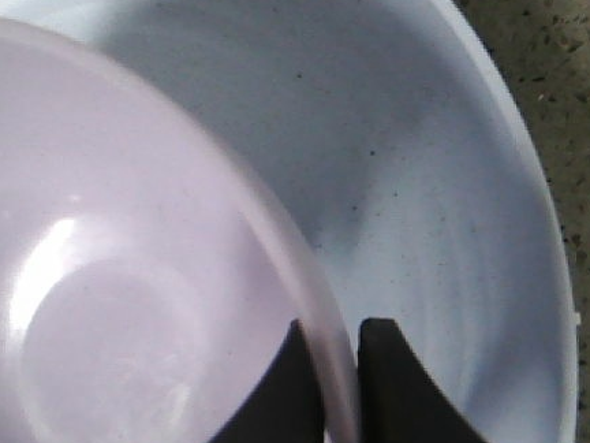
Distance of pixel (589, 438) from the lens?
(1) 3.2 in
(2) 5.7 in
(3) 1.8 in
(2)

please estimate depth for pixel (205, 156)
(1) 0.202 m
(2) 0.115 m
(2)

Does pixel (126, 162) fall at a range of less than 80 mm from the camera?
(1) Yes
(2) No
(2)

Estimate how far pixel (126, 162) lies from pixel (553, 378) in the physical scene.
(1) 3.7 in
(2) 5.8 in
(1)

